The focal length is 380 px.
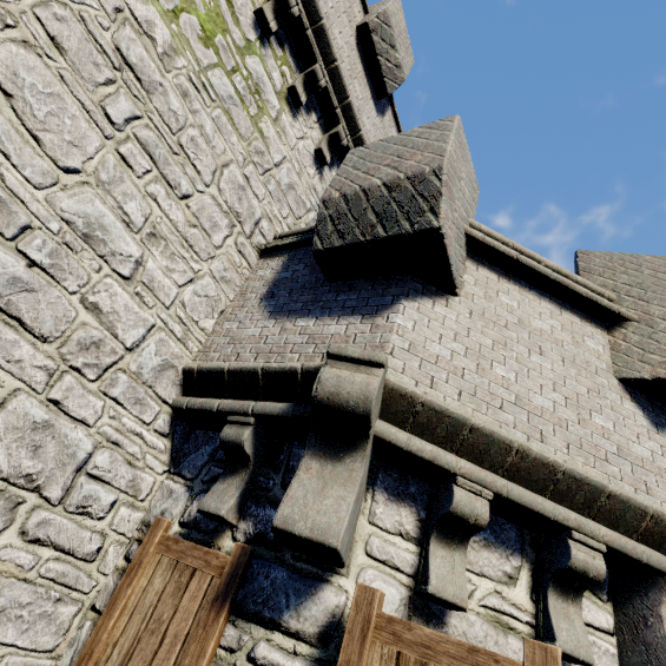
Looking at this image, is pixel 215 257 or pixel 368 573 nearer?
pixel 368 573

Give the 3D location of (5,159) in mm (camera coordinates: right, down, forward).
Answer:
(-2480, -1307, 2812)

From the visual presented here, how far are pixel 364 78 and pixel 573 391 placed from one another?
7.33m

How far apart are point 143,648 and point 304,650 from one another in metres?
1.28

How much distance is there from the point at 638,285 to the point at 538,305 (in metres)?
1.51

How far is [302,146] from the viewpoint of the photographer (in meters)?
6.44

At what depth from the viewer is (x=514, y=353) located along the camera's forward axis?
3.75 metres

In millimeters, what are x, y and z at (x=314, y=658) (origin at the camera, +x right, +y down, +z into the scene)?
(-125, 2124, 2381)

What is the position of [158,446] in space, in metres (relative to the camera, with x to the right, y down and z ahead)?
(-1.79, 1.16, 3.77)

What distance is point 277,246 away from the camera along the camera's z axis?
5178 millimetres

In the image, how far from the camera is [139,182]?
3776 mm

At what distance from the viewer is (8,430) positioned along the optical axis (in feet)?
8.87

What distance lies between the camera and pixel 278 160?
584cm

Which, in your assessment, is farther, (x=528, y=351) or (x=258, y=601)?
(x=528, y=351)

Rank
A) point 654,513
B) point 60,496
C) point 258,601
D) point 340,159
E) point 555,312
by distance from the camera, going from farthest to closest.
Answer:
point 340,159 > point 555,312 > point 654,513 > point 60,496 > point 258,601

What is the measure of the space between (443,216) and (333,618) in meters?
3.26

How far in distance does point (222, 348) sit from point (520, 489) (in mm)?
3157

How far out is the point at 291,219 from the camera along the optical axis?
606cm

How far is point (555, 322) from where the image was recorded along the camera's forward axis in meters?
4.23

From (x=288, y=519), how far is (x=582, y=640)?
8.00 ft

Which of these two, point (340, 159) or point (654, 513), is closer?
point (654, 513)

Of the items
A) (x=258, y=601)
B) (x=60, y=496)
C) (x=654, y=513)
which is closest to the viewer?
(x=258, y=601)

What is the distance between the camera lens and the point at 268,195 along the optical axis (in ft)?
18.3
